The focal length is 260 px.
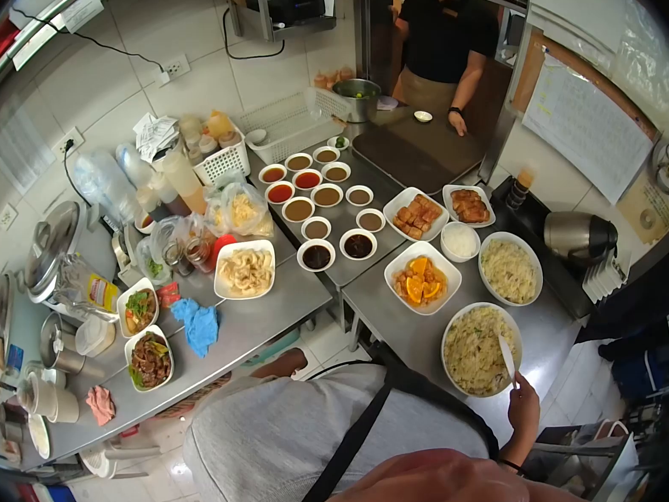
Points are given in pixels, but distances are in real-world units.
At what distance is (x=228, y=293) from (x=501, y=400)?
0.68 metres

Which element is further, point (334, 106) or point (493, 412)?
point (334, 106)

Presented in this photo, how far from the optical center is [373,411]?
21.3cm

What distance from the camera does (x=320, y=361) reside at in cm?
120.3

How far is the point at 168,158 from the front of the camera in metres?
0.55

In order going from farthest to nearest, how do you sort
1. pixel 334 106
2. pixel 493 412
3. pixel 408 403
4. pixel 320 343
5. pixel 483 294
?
pixel 320 343, pixel 334 106, pixel 483 294, pixel 493 412, pixel 408 403

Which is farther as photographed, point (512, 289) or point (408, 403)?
point (512, 289)

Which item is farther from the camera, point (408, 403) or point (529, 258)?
point (529, 258)

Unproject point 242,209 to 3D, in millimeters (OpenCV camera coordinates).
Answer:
(-241, -109, 648)

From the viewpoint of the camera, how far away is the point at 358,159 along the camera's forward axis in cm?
80.7

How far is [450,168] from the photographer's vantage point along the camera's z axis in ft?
2.46

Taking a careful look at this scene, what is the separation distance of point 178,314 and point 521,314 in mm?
887

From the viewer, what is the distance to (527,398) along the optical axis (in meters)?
0.30

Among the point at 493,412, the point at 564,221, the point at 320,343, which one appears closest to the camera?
the point at 493,412

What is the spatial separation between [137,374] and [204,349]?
0.19 metres

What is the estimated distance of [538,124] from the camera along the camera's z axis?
439 mm

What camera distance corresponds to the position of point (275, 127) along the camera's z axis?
914mm

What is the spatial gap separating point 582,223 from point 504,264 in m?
0.25

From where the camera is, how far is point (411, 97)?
0.96 metres

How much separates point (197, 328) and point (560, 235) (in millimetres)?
913

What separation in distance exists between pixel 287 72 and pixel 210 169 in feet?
1.61

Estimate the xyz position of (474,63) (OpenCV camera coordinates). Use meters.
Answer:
(0.544, -0.713, 0.697)

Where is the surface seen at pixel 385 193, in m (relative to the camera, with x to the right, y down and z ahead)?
(0.140, -0.156, 0.697)
